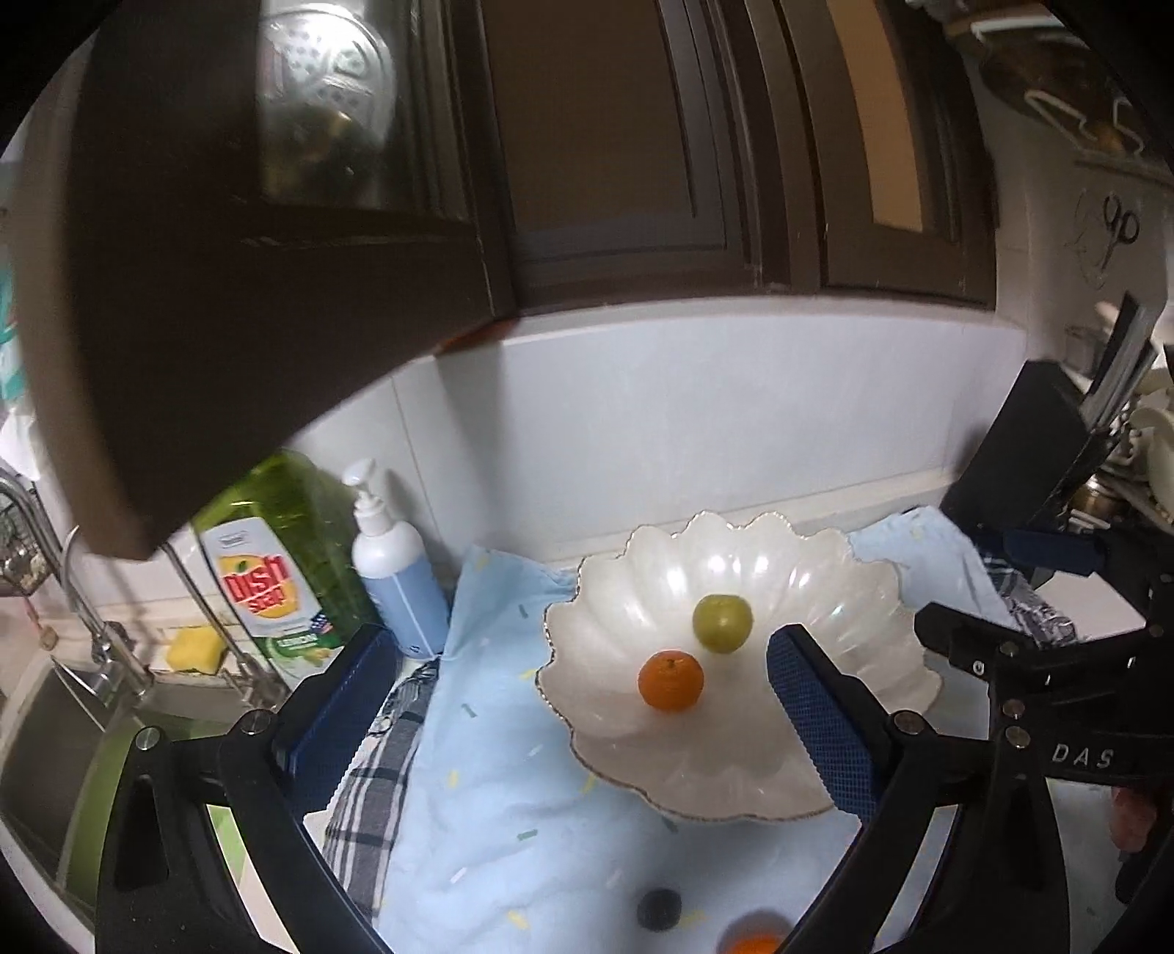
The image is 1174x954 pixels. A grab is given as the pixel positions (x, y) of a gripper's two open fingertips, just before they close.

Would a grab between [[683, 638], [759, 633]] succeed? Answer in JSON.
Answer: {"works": true}

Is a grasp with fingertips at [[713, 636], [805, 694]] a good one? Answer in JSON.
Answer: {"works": false, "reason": "finger_hits_object"}

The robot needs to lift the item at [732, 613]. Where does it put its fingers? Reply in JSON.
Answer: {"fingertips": [[679, 623], [764, 636]]}

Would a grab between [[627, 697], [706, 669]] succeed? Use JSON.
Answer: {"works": true}

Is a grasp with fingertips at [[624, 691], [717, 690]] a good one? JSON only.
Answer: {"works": true}

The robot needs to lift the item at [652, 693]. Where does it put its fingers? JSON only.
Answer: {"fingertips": [[638, 664], [704, 716]]}

